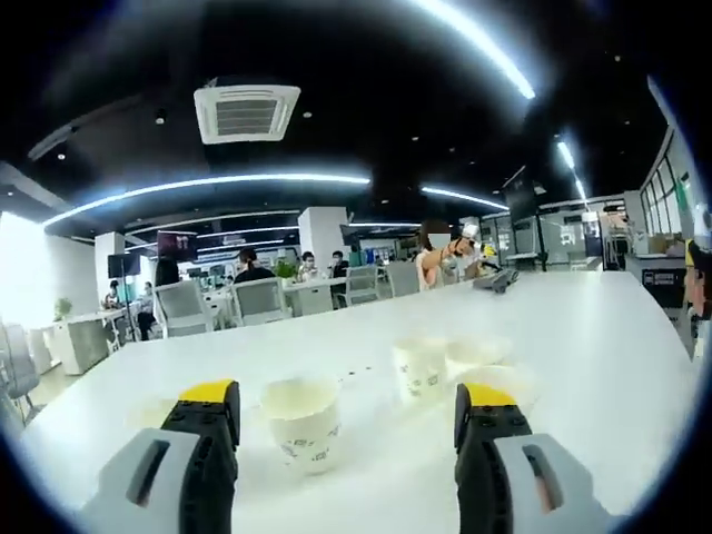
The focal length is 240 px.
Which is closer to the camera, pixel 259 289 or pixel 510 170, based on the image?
pixel 259 289

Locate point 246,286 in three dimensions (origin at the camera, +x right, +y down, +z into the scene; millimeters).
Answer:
(-874, 51, 1782)

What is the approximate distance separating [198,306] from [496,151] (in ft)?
14.790

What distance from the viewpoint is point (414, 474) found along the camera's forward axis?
0.481 feet

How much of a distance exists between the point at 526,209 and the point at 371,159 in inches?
102.16

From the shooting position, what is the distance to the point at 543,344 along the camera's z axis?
0.331 metres

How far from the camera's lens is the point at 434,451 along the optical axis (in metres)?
0.172

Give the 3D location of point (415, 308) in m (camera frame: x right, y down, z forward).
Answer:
(0.234, 0.107, 0.858)

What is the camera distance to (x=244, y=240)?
5.669 metres

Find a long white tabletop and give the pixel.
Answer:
(579, 334)

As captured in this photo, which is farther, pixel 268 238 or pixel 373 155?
pixel 268 238

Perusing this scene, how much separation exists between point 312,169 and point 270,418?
3.864 metres

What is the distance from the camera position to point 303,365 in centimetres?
43.7

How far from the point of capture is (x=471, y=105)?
1.903 meters

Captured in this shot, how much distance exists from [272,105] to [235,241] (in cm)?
465.5

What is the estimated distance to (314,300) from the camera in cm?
268.4

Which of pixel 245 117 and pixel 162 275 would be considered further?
pixel 245 117

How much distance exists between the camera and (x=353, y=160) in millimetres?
3320
